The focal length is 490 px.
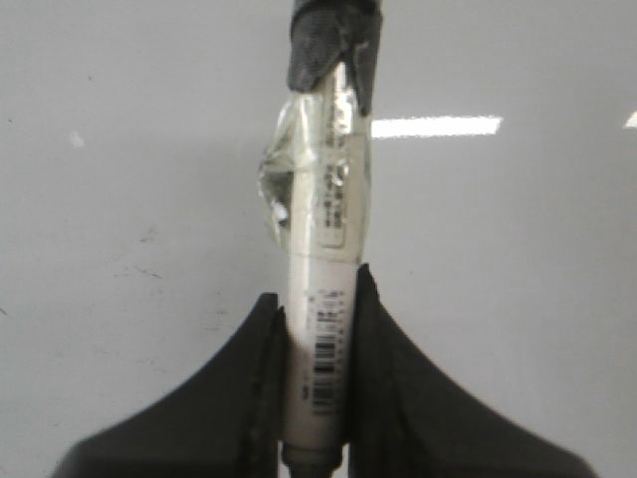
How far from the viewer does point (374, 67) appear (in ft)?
0.35

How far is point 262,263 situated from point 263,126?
0.172 feet

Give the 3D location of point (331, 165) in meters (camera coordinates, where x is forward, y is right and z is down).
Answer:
(0.102, 0.003, -0.011)

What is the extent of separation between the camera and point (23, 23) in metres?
0.17

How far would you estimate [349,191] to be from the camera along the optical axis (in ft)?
0.34

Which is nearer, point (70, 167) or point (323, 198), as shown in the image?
point (323, 198)

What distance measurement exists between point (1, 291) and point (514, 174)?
202 mm

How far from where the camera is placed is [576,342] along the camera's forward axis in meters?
0.20

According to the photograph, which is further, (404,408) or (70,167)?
(70,167)

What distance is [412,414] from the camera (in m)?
0.07

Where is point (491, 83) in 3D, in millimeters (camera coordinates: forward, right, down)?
(186, 65, -51)

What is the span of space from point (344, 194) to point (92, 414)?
0.16m

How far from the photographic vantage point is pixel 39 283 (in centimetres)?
18.8

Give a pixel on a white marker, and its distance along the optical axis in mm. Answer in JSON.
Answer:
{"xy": [320, 300], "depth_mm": 101}

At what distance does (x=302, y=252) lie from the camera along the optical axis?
0.336 ft

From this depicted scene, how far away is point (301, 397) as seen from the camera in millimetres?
101

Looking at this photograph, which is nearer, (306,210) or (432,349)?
(306,210)

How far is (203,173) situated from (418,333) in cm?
10.6
